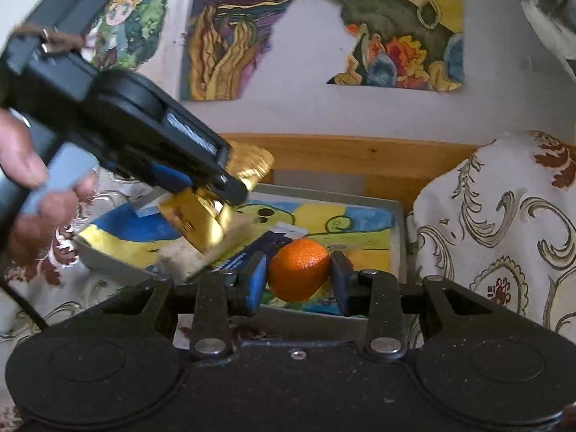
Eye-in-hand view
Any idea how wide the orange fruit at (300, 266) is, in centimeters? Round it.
3 centimeters.
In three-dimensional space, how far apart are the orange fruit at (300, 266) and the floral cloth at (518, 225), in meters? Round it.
0.19 meters.
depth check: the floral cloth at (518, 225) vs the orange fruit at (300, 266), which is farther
The floral cloth.
